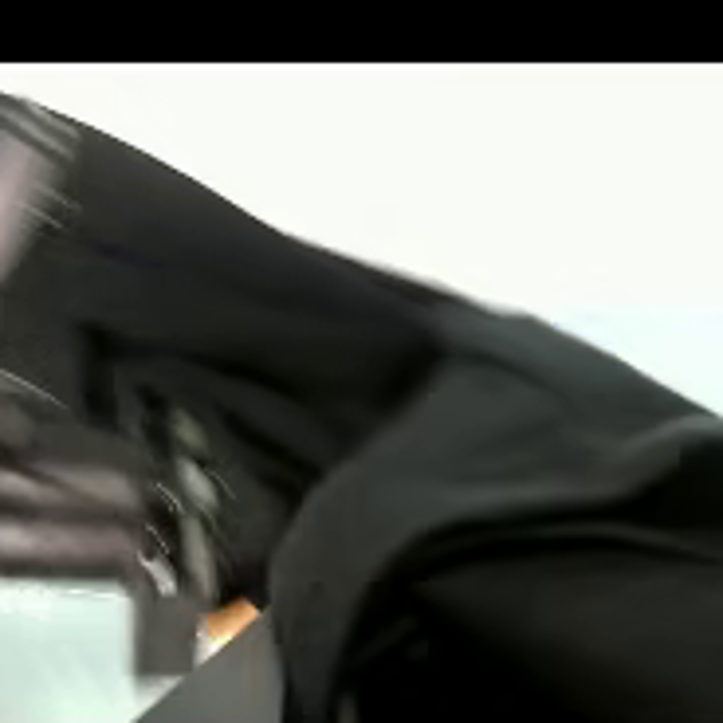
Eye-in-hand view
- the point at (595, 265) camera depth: 14 in.
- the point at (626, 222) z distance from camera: 13 in.
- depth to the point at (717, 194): 13 in.
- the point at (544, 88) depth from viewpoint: 14 in.
